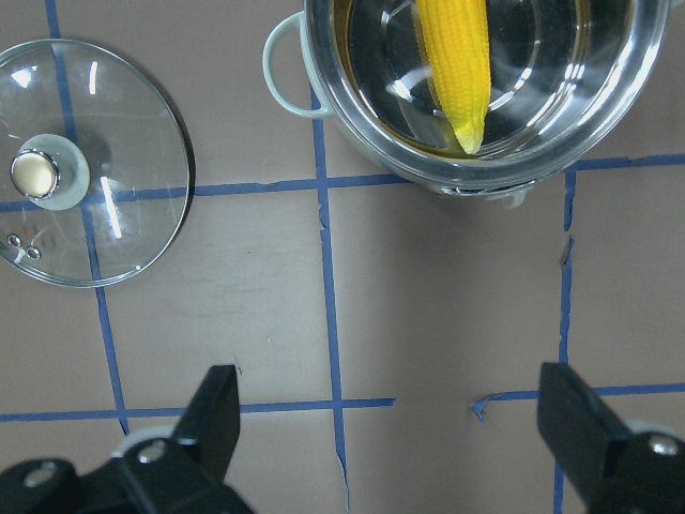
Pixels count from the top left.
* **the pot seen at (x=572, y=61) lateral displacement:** 15.8 centimeters to the right
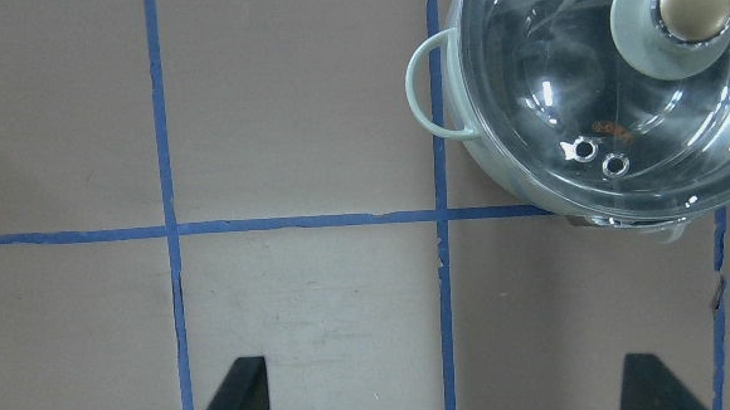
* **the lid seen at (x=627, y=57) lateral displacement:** 11.2 centimeters to the right
